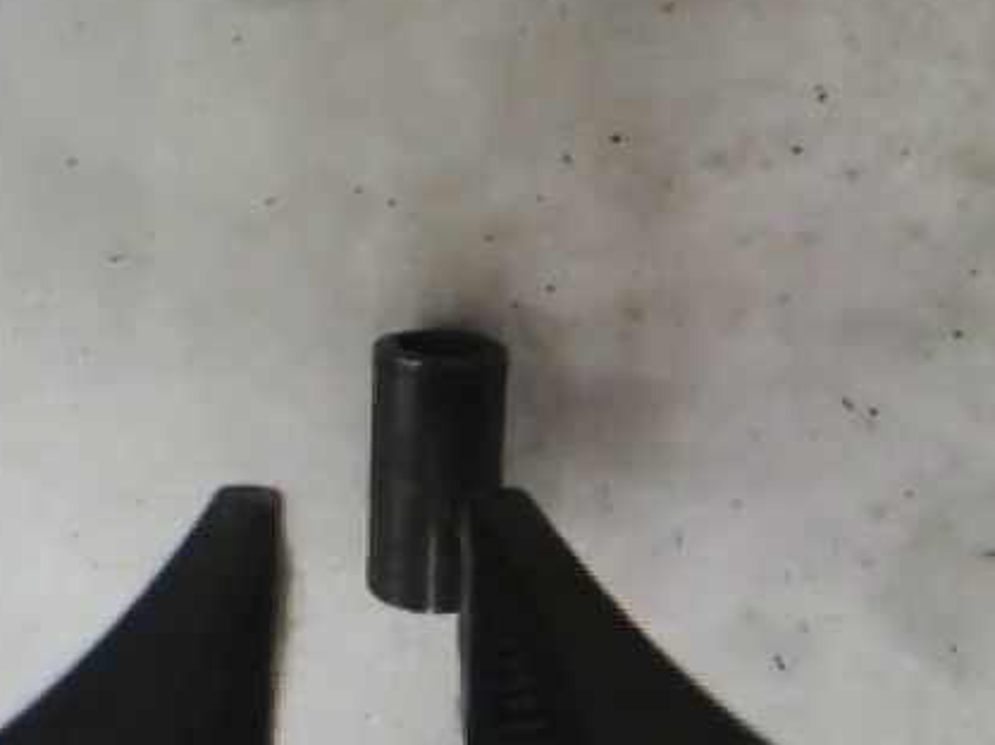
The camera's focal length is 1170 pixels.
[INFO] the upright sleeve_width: 1.7 centimetres.
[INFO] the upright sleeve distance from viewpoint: 15.3 centimetres.
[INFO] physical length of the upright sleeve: 3.7 centimetres.
